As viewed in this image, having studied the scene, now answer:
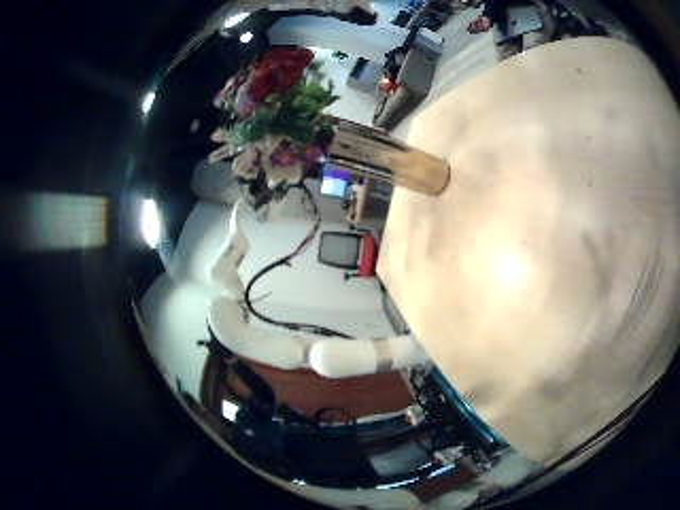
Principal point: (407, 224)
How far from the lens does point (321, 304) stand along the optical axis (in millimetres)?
1704

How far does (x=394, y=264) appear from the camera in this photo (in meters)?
0.58

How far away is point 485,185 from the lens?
11.24 inches

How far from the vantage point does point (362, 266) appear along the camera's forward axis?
1769 mm

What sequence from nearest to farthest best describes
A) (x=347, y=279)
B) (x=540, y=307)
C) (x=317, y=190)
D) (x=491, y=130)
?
1. (x=540, y=307)
2. (x=491, y=130)
3. (x=347, y=279)
4. (x=317, y=190)

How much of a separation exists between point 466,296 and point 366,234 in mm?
1647

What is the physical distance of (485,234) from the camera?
269 millimetres

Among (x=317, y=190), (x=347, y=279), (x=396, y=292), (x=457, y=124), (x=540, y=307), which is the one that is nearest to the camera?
(x=540, y=307)

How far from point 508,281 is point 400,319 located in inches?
75.92

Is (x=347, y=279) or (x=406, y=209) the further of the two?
(x=347, y=279)

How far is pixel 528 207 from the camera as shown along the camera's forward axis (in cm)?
20.6

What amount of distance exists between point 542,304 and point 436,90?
278.2 cm

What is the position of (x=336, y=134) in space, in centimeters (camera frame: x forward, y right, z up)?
(25.9, -13.5, 16.8)

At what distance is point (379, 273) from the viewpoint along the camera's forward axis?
701 mm

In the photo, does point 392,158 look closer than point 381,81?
Yes

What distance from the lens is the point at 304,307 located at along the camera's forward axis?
1.57 m

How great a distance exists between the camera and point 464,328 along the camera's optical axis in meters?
0.26

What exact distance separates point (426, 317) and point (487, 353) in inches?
7.31

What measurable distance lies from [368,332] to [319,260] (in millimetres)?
1087

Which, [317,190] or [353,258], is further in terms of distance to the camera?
[317,190]

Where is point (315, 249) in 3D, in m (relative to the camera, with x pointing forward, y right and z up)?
(2.130, -1.369, -0.371)

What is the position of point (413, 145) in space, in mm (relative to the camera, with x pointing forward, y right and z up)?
(615, 20, 325)

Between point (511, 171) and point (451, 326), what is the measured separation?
320mm
